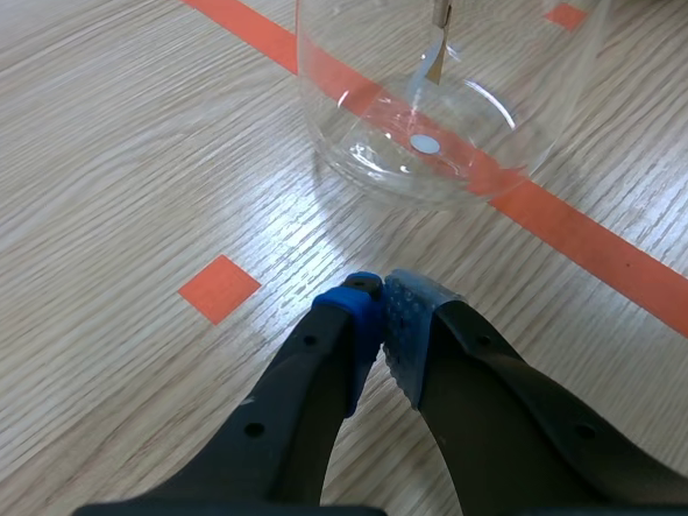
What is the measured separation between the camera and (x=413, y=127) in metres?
0.186

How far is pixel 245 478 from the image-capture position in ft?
0.188

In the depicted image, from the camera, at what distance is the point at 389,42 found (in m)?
0.218

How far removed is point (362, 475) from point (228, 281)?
73 mm

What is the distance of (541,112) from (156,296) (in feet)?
0.544

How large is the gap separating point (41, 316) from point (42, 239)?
32mm

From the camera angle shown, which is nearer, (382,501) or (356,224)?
(382,501)

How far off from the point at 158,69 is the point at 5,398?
0.499 ft

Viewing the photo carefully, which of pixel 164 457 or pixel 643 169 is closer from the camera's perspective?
pixel 164 457

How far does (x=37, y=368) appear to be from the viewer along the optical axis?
0.450 ft

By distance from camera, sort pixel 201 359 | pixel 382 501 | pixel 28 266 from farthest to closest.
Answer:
1. pixel 28 266
2. pixel 201 359
3. pixel 382 501

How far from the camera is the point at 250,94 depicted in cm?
20.1

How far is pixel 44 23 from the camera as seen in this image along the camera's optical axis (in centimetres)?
23.6

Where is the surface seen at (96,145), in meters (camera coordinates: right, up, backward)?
(-0.101, 0.046, -0.188)

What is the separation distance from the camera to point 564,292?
0.145 meters

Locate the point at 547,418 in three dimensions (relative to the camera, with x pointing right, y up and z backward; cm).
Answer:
(3.0, -2.4, -6.6)

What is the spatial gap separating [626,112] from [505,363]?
0.529ft

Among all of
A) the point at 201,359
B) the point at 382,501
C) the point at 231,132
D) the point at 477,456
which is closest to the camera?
the point at 477,456

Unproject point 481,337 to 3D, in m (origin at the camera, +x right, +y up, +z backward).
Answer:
(0.027, -0.016, -0.089)

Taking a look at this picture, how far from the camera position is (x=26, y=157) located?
0.185 m

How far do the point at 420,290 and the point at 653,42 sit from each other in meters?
0.197

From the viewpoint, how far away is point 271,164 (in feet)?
0.585

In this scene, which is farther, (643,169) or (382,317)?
(643,169)
